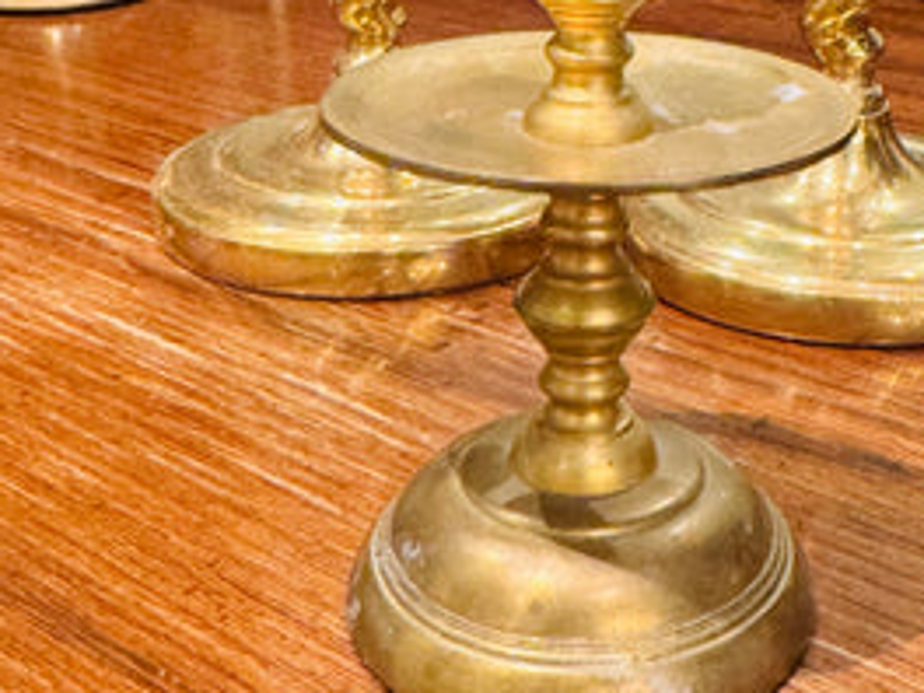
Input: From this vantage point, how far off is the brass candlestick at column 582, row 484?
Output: 13.5in.
